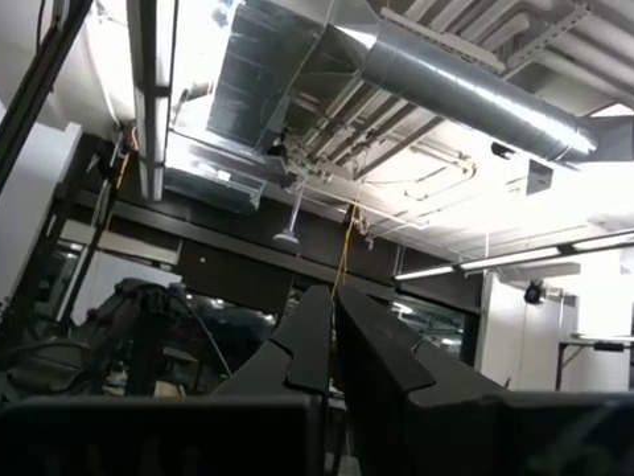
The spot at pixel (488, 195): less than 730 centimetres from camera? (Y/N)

Y

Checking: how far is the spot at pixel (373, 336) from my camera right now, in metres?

0.076

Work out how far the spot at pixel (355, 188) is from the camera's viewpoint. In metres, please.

4.000

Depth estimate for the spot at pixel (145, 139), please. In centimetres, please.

302.0

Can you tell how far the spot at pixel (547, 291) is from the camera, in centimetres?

477.1

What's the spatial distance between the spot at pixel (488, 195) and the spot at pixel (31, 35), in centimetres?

374.6

